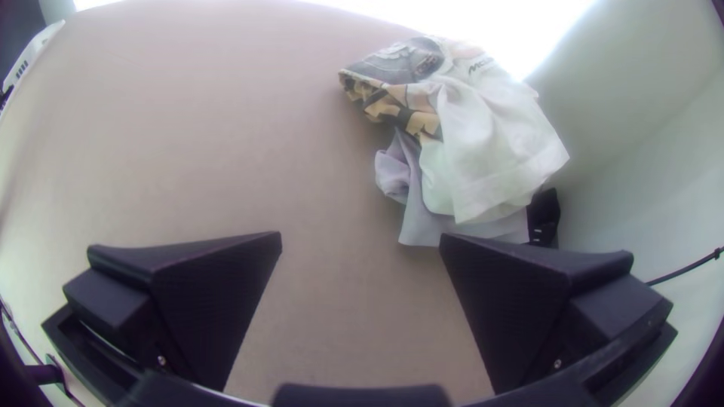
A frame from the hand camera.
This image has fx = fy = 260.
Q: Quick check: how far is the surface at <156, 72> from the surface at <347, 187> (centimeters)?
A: 33.0
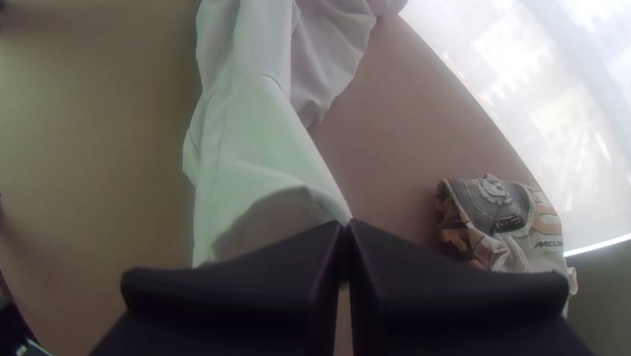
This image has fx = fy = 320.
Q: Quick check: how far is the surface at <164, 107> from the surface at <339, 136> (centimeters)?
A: 22.5
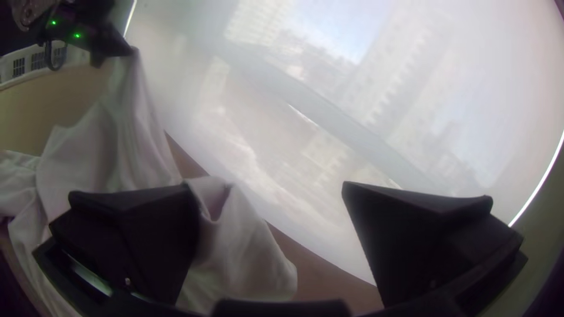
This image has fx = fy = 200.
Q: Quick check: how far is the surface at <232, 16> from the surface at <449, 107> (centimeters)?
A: 63.2
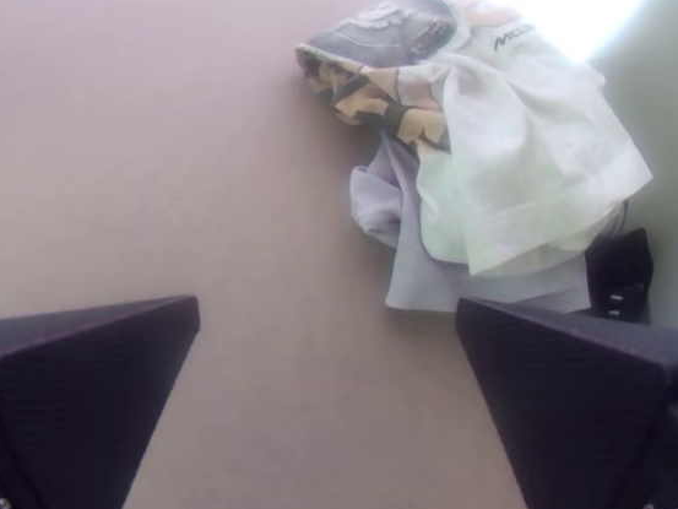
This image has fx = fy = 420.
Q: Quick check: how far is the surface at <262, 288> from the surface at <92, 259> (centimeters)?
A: 11.7
